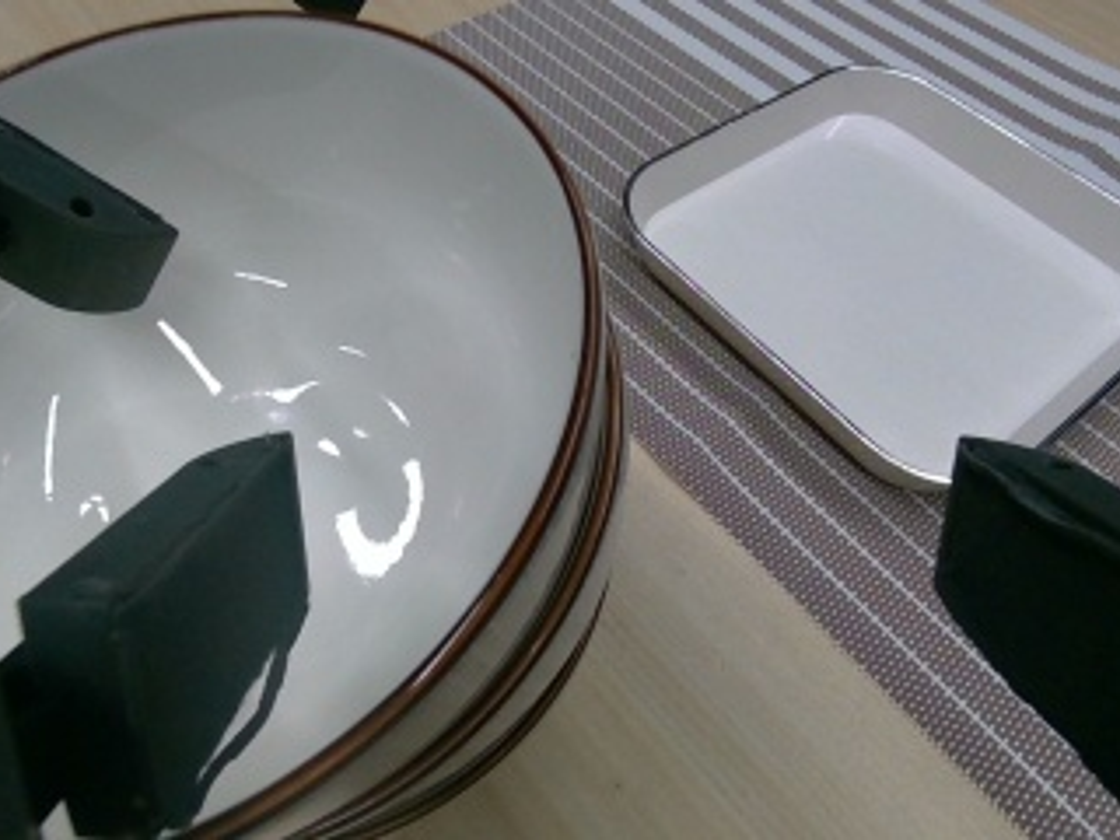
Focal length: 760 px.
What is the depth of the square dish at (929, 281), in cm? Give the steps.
Real span: about 15.3 cm
Edges: (754, 109), (1080, 410)
Span in the image = sqrt((1080 - 754)^2 + (410 - 109)^2) = 444 px
Distance = focal length * real span / span in the image = 760 * 15.3 / 444 = 26.2 cm
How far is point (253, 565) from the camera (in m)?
0.076
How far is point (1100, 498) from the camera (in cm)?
7.4
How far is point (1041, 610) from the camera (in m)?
0.076
